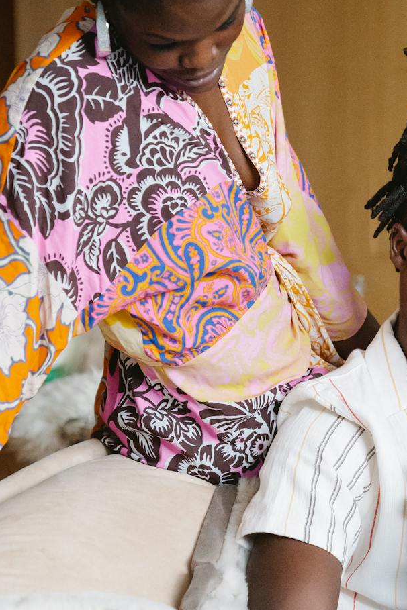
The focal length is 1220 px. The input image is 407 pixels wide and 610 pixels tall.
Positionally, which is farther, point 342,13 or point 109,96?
point 342,13

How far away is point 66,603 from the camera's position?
1.32 metres

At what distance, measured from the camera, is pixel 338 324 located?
1808 mm

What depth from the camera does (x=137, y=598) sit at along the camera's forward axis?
1.37m

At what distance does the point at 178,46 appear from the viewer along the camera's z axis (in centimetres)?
142

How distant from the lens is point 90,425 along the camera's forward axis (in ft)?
9.64

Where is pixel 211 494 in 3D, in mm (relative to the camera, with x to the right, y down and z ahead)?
(11, 249, 1586)

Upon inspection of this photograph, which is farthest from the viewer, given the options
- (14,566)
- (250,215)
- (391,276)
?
(391,276)

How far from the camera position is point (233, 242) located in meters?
1.60

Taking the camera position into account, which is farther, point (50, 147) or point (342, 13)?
point (342, 13)

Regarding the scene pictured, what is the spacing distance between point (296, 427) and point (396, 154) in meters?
0.40

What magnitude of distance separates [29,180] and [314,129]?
116 inches

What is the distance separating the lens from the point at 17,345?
1.41 meters

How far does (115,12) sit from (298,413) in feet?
1.74

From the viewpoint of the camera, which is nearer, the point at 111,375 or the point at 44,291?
the point at 44,291

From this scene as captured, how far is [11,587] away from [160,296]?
16.0 inches

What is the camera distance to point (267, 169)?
65.0 inches

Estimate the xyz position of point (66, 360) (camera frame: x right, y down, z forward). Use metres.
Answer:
(-0.42, 0.17, 3.76)

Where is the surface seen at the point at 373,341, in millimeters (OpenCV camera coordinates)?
(220, 48, 1570)

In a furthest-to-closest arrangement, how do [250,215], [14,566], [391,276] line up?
[391,276]
[250,215]
[14,566]

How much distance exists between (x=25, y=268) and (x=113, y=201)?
5.7 inches

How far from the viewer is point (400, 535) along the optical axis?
1.46 metres

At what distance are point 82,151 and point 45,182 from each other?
0.06 m
